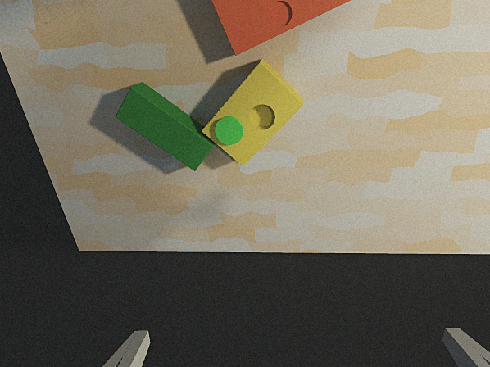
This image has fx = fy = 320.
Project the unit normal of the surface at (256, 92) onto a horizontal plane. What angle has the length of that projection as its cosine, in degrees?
roughly 90°

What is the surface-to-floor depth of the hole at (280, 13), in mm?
roughly 3 millimeters

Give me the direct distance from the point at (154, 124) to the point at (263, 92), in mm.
roughly 152 millimeters

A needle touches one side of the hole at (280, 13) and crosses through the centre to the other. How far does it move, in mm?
roughly 26 millimeters

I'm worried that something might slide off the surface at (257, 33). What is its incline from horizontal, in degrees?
roughly 0°

